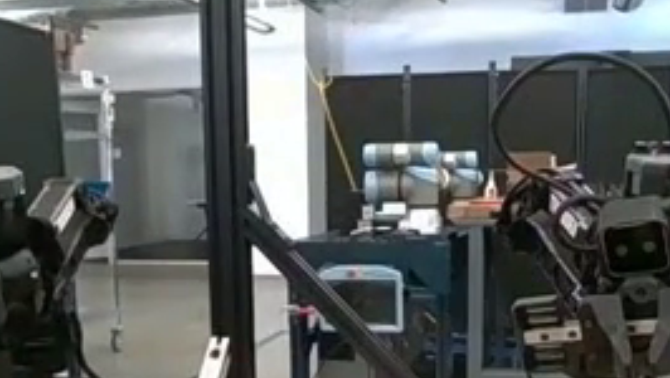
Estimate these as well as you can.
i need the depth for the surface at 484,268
About 2766mm from the camera.
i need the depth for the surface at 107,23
About 5214mm from the camera.
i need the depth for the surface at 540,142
About 4513mm from the camera.
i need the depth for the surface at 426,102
About 4707mm from the camera.
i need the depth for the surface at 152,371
About 4012mm from the camera.
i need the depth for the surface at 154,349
About 4480mm from the camera.
